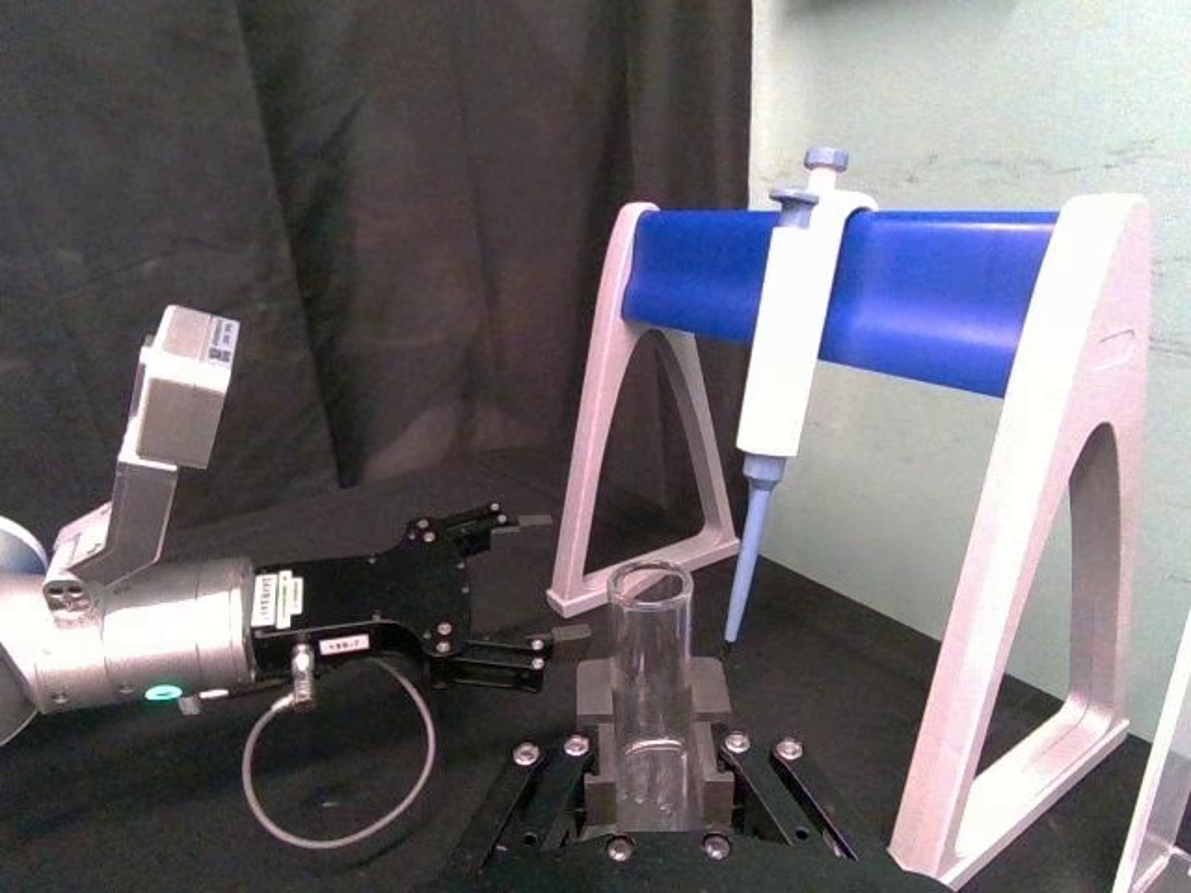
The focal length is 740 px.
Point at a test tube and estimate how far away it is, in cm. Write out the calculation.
Pixel: (646, 590)
Endpoints: (612, 697), (690, 694)
Span in the image = √((690 - 612)² + (697 - 694)²) = 78 px
Physical span ≈ 1.5 cm
Distance from the camera = focal length · physical span / span in the image = 740 · 1.5 / 78 = 14.2 cm
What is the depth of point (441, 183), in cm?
73.0
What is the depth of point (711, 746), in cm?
14.0
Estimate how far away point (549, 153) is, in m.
0.764
